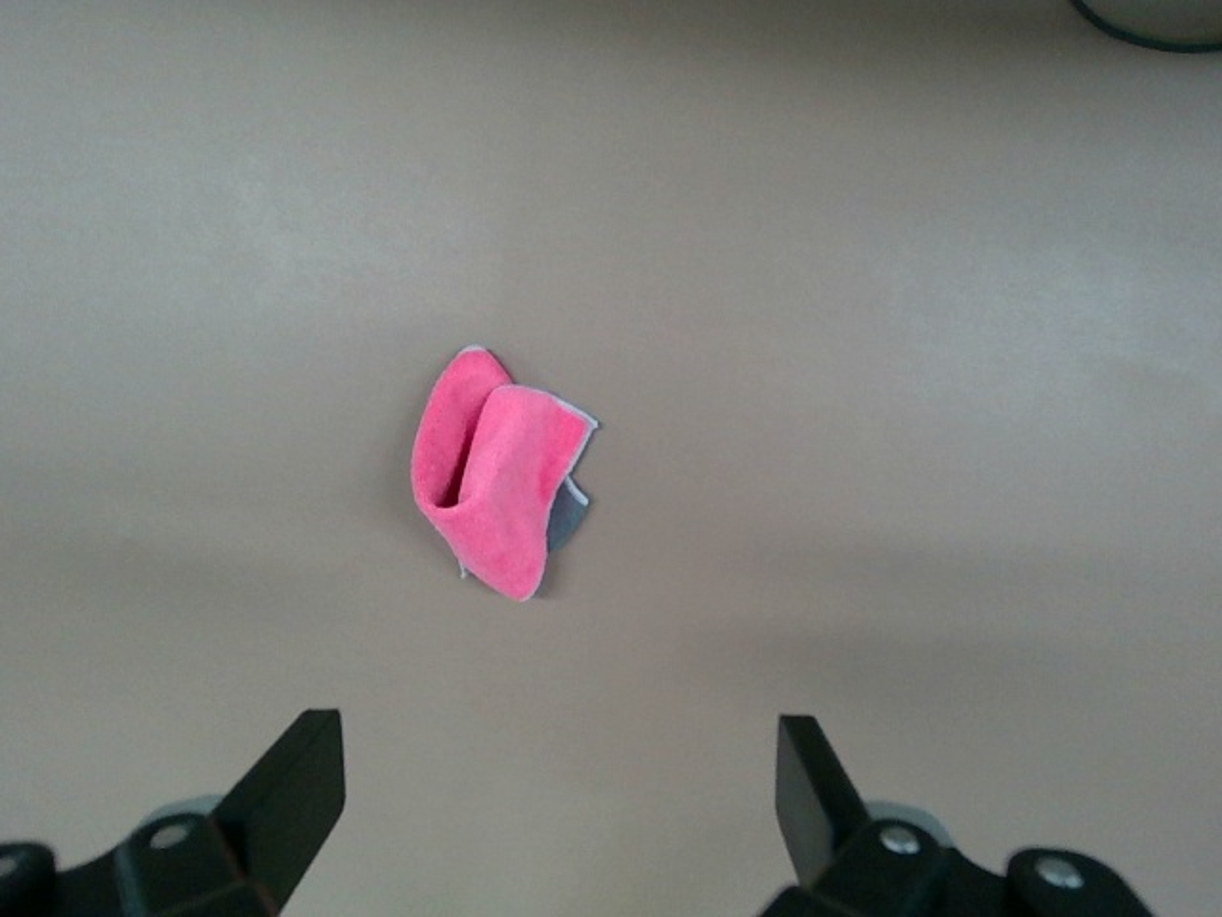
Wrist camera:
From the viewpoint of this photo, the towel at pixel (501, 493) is 0.518 meters away.
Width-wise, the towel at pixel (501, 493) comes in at 0.140 meters.
